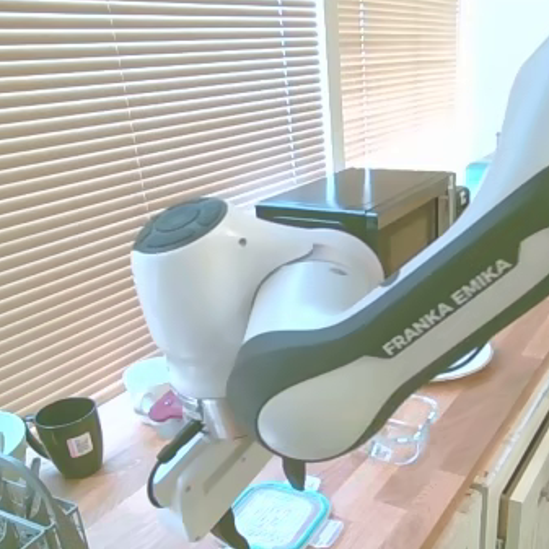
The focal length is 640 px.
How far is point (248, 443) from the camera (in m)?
0.567
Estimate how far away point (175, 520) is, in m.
0.530
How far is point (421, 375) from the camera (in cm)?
37.4
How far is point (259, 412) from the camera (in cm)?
38.4
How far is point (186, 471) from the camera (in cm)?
50.8
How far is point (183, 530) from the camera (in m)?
0.532
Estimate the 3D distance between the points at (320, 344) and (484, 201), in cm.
11.9
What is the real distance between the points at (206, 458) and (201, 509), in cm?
4.8
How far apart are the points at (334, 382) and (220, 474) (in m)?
0.217
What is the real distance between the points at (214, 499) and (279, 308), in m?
0.215
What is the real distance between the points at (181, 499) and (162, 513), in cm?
4.0
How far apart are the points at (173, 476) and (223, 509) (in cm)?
8.7
